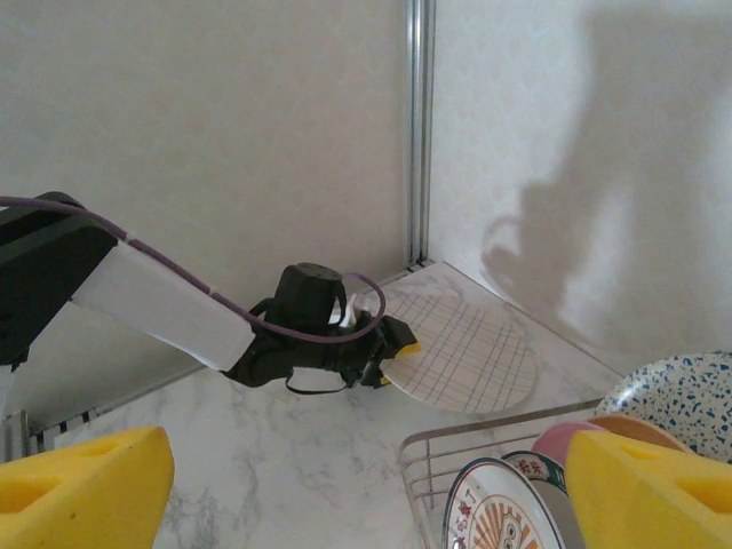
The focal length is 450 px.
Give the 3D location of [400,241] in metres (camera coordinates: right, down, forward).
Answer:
(0.073, -0.076, 0.939)

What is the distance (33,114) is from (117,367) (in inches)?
14.93

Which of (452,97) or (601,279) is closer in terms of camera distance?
(601,279)

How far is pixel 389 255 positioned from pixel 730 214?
0.579m

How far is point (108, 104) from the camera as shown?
20.59 inches

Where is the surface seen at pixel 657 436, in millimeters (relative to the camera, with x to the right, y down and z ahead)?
(229, 124, 350)

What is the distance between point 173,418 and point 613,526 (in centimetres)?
64.9

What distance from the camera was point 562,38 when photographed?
53.0cm

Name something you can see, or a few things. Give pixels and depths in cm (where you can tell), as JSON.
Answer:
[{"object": "metal corner post", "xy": [420, 126], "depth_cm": 79.1}, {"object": "dish rack", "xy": [492, 440]}]

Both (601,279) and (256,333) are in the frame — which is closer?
(256,333)

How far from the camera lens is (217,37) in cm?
55.9

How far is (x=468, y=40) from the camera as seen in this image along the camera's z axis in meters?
0.653

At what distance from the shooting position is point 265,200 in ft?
2.332

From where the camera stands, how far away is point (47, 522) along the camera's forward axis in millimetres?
60

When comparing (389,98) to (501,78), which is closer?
(501,78)

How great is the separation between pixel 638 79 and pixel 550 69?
113 millimetres

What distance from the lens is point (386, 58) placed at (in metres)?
0.718

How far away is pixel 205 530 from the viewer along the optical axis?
0.498 m
